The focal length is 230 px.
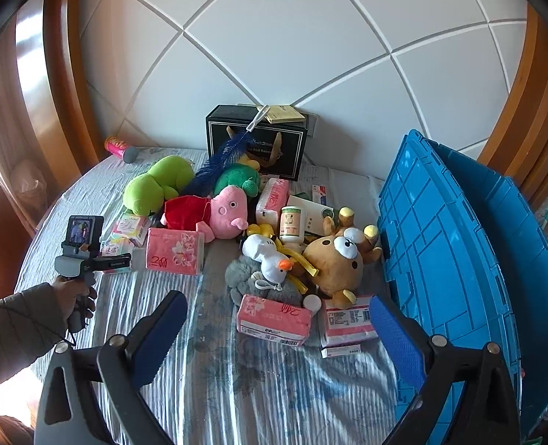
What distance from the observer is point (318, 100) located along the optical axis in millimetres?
596

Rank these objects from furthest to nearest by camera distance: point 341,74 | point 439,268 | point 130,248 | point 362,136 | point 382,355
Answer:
point 362,136
point 341,74
point 130,248
point 382,355
point 439,268

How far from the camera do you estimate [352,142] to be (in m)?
0.684

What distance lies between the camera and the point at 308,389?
1.074 ft

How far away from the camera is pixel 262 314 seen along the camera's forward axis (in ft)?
1.095

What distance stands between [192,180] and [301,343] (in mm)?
449

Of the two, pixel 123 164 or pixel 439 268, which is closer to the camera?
pixel 439 268

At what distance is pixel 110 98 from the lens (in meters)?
0.614

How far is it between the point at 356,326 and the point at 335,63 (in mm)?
651

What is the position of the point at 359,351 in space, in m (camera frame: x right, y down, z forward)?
(0.163, 0.244, 0.357)

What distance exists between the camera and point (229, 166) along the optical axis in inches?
21.68

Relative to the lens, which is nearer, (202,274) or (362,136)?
(202,274)

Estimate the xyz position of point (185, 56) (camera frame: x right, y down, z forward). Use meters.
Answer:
(-0.273, -0.514, 0.517)

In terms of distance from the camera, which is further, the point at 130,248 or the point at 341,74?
the point at 341,74

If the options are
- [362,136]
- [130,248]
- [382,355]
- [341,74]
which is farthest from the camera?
[362,136]

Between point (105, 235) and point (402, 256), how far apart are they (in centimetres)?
70.7

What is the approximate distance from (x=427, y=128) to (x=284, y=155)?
1.624ft

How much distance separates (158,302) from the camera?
1.332ft

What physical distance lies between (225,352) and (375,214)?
538 millimetres

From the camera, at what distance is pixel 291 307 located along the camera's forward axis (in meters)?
0.345

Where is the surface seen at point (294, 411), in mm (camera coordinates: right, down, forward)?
(36, 336, 298)

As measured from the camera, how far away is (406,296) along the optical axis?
1.024ft

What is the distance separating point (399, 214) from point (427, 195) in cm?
9.5
